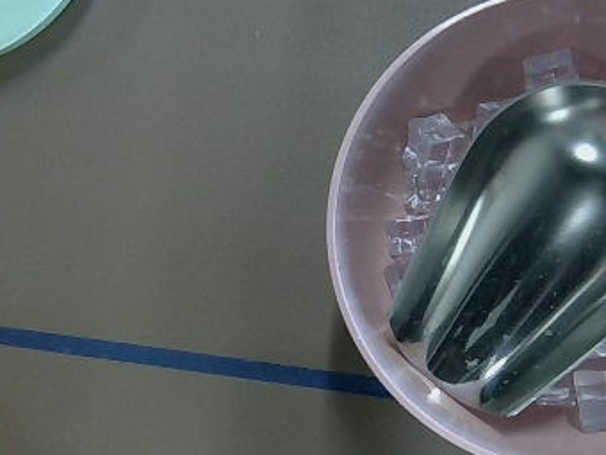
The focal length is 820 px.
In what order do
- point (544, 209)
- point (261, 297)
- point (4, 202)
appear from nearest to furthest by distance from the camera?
1. point (544, 209)
2. point (261, 297)
3. point (4, 202)

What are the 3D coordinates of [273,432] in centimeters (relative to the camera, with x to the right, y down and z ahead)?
(-1.5, 10.7, 42.6)

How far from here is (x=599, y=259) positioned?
328 mm

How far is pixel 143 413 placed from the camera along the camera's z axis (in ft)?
1.438

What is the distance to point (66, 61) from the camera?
18.70 inches

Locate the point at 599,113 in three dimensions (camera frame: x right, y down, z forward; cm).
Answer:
(11.7, -4.5, 32.2)

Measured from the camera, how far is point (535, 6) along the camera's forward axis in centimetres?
35.4

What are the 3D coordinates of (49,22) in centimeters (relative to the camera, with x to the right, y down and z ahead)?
(-14.0, -11.3, 47.0)

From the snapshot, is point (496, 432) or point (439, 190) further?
point (439, 190)

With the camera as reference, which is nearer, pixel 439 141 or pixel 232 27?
pixel 439 141

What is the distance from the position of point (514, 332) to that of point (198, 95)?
0.220m

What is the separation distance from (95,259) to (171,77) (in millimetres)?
108

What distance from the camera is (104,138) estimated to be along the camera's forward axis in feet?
1.524

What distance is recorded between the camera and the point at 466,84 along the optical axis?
39.1 cm

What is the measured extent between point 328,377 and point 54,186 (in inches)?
7.27

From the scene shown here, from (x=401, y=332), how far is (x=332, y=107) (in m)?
0.144

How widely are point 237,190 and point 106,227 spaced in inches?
2.97

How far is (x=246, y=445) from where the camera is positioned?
42.8cm

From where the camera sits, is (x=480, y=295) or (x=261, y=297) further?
(x=261, y=297)

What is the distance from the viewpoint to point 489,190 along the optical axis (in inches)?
13.32

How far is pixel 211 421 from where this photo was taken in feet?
1.418

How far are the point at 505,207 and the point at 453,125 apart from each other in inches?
2.74

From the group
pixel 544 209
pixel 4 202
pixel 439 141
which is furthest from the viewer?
pixel 4 202
